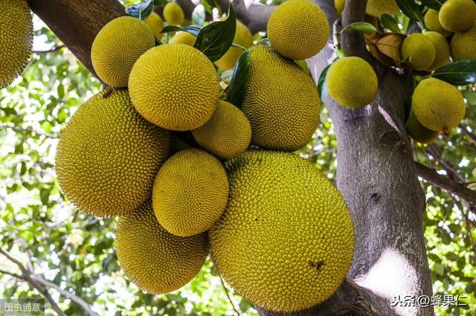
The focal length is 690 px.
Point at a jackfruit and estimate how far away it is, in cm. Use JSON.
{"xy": [282, 232], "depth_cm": 128.3}
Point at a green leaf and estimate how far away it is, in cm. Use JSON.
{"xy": [239, 79], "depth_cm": 147.3}
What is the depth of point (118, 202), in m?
1.334
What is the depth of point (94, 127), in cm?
134.1
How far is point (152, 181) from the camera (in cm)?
136.0
